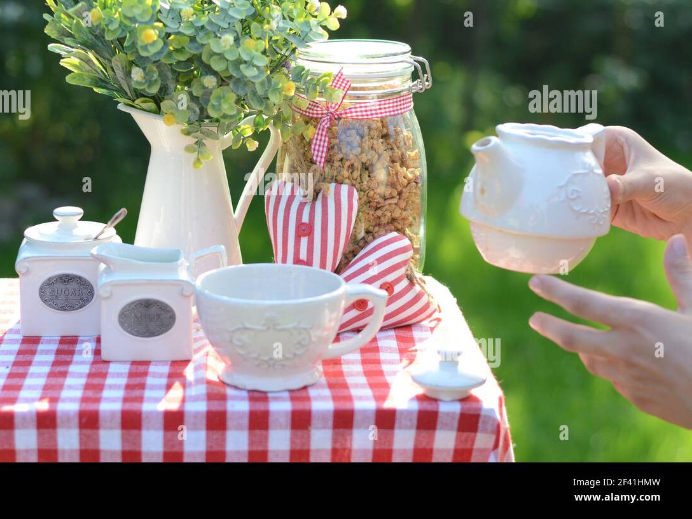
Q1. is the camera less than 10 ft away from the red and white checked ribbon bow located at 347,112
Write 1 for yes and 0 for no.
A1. 1

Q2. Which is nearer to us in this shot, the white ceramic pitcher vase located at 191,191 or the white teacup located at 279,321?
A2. The white teacup

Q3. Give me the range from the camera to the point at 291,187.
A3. About 4.3 ft

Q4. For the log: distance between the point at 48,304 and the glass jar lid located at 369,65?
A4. About 1.1 ft

